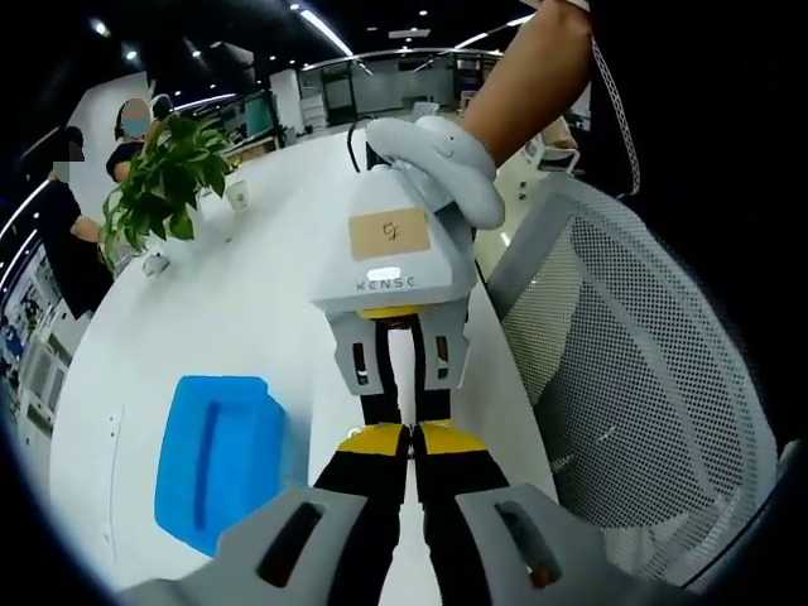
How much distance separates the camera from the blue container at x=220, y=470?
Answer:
17.4 cm.
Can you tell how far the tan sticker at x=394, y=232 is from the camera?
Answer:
8.0 cm.
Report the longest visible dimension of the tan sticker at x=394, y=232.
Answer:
2.4 cm.
